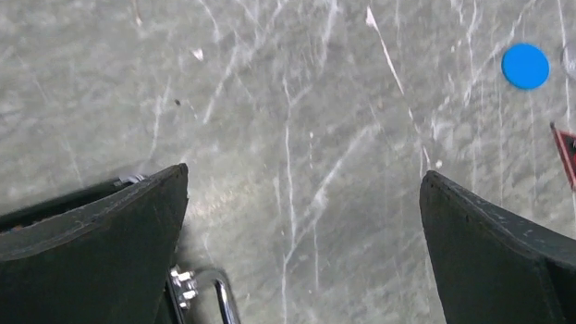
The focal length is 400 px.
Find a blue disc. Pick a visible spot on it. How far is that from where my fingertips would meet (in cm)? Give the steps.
Where the fingertips would meet: at (302, 176), depth ≈ 14.9 cm
Blue disc: at (525, 62), depth ≈ 41.6 cm
Forward = object depth - fingertip depth = 41.6 - 14.9 = 26.7 cm
Right of the fingertips ≈ 22.3 cm
Down from the fingertips ≈ -8.7 cm
Total distance = √(forward² + right² + down²) = √(26.7² + 22.3² + (-8.7)²) = 35.9 cm
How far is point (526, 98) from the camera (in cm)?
41.2
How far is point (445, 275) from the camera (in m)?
0.119
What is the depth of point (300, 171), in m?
0.379
